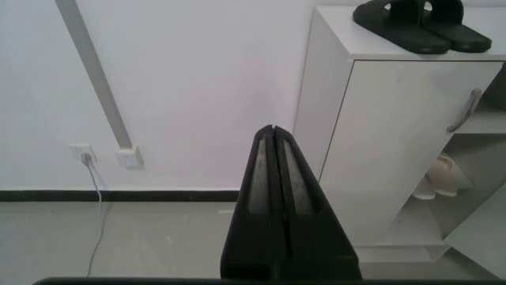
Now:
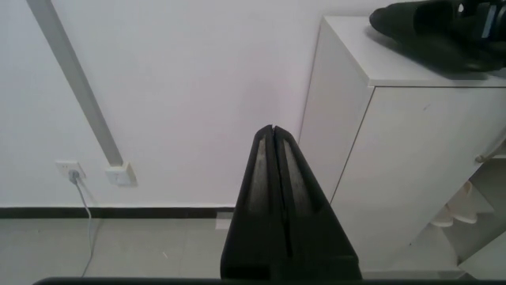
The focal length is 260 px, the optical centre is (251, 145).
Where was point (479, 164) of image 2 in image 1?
[451, 134]
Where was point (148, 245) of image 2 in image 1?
[154, 226]
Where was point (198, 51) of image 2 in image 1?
[203, 39]
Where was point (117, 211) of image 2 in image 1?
[125, 195]
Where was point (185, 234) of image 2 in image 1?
[189, 216]
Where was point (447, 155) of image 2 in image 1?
[422, 125]
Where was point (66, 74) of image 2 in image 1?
[84, 61]
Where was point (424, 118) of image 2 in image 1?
[398, 89]
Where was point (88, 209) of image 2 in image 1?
[99, 192]
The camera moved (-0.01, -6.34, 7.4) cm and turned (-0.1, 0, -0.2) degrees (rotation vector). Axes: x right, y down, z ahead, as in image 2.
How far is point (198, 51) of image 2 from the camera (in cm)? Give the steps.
In image 1: (203, 39)
Lens distortion: small
Without the rotation = (203, 39) rotated by (0.1, 0, 0.2) degrees = (203, 38)
Disparity in y = 38 - 51 = -13 px
Pixels from centre = 38 - 145 = -107 px
Depth = (focal length * move down - pixels from centre * move ahead) / disparity = (260 * (-6.34) - (-107) * 7.4) / (-13) = (-1648.4 - (-791.8)) / (-13) = -856.6 / (-13) = 65.9 cm
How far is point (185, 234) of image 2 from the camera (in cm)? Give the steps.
In image 1: (189, 216)
Lens distortion: small
Without the rotation = (189, 216) rotated by (0.1, 0, 0.2) degrees = (189, 215)
Disparity in y = 215 - 234 = -19 px
Pixels from centre = 215 - 145 = 70 px
Depth = (focal length * move down - pixels from centre * move ahead) / disparity = (260 * (-6.34) - 70 * 7.4) / (-19) = (-1648.4 - 518) / (-19) = -2166.4 / (-19) = 114.0 cm
